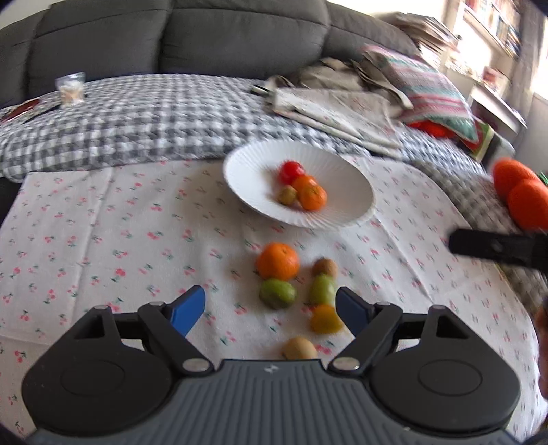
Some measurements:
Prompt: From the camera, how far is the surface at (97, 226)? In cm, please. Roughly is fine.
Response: Approximately 28 cm

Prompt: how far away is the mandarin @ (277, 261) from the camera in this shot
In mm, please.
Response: Approximately 250 mm

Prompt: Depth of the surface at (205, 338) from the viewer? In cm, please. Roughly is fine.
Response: Approximately 21 cm

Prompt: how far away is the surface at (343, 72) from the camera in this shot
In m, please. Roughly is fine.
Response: Approximately 0.70 m

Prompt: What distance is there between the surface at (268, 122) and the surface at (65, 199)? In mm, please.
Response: Approximately 384 mm

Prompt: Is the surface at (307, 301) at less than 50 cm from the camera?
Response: Yes

